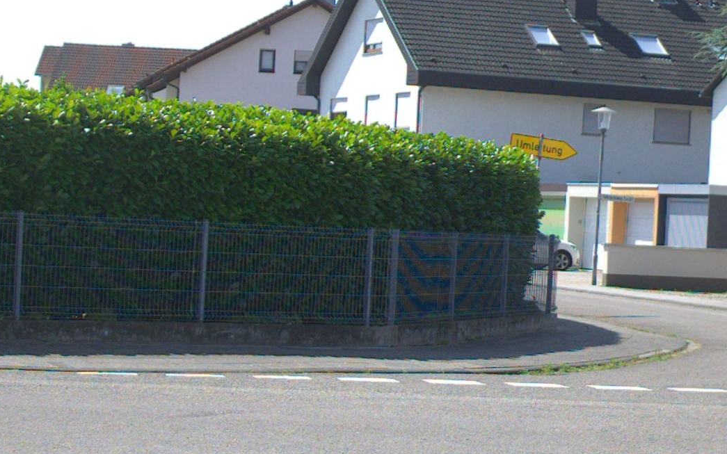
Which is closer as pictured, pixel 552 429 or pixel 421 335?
pixel 552 429

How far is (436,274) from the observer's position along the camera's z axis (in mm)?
27590

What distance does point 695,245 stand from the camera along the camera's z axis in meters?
57.7

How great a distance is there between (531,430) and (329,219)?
1051 cm

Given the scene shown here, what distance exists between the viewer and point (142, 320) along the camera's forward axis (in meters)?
24.2

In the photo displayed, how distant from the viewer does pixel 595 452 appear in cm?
1453

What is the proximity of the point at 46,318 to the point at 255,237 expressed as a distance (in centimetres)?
272

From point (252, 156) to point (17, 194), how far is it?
2.83 meters

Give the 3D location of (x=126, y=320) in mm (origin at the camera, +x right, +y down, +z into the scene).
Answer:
(-2378, 929, 24037)

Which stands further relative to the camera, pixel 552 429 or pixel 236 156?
pixel 236 156

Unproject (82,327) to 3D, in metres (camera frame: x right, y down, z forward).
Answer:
(-2.77, 0.99, 23.60)

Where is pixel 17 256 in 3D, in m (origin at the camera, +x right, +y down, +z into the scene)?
(-3.40, 0.29, 23.49)

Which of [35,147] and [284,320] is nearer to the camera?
[35,147]

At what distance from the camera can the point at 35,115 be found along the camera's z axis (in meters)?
23.5

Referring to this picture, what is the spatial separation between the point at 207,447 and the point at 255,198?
1139 cm

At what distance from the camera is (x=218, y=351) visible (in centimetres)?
2334

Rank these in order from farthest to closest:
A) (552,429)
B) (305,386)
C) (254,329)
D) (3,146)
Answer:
1. (254,329)
2. (3,146)
3. (305,386)
4. (552,429)

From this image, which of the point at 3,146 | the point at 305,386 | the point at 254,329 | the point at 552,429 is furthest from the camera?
the point at 254,329

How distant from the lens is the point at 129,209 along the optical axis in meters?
24.3

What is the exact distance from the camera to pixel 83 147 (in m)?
23.8

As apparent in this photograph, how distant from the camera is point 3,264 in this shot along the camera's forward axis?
23403 millimetres

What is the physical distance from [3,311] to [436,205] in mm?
6071

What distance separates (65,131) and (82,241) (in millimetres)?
1103
